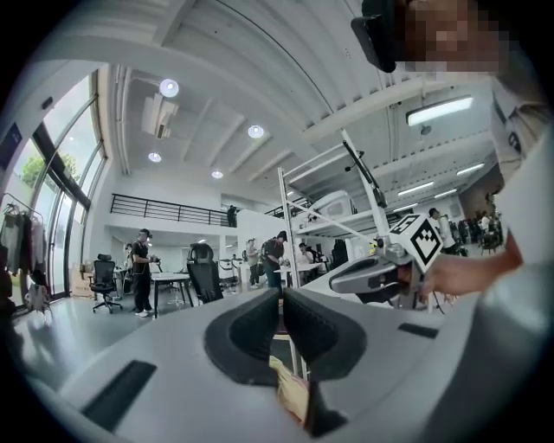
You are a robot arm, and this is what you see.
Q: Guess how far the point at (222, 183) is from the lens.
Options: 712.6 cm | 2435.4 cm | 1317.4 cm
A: 712.6 cm
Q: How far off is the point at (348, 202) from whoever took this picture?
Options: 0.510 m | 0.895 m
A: 0.895 m
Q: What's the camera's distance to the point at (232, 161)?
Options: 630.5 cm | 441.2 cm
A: 630.5 cm
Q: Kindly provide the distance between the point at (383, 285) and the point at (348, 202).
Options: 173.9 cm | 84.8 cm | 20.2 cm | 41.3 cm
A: 84.8 cm
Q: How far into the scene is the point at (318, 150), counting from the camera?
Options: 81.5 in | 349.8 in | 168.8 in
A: 81.5 in
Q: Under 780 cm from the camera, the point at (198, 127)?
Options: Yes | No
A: Yes
